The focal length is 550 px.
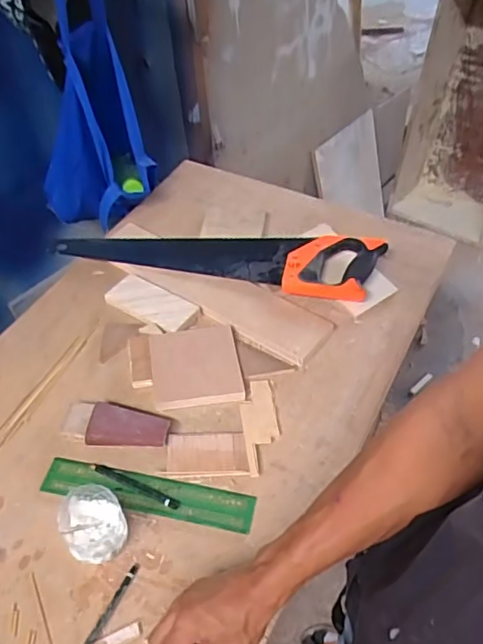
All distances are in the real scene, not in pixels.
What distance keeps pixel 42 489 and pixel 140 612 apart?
0.638 feet

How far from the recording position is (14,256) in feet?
3.57

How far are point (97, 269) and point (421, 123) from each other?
1689 millimetres

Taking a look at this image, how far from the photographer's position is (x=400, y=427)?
424mm

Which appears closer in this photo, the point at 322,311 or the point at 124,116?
the point at 322,311

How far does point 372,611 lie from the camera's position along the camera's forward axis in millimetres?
387

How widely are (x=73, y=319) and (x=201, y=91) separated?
0.71 meters

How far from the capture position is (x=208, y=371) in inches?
28.98

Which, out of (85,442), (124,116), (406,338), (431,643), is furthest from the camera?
(124,116)

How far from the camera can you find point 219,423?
0.70 m

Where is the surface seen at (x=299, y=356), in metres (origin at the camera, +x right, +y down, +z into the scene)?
(0.078, 0.050, 0.753)

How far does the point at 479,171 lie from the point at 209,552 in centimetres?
202.5

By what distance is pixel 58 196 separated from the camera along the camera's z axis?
102.2 cm

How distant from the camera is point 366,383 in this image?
28.82 inches

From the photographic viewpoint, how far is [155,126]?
124.5cm

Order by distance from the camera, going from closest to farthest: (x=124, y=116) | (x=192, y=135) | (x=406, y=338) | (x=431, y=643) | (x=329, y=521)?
1. (x=431, y=643)
2. (x=329, y=521)
3. (x=406, y=338)
4. (x=124, y=116)
5. (x=192, y=135)

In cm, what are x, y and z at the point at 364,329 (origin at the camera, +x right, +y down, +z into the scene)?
(17.6, 1.5, 80.0)

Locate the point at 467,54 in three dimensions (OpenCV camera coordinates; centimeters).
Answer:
(75.4, -88.0, 198.5)

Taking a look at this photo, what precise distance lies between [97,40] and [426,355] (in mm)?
1273

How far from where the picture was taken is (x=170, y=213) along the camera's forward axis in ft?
3.22

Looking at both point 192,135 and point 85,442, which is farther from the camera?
point 192,135

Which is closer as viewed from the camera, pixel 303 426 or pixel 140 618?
pixel 140 618

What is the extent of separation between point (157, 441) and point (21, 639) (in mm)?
252
